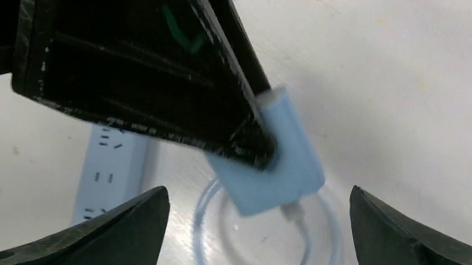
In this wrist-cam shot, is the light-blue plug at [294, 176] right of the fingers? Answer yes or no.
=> Yes
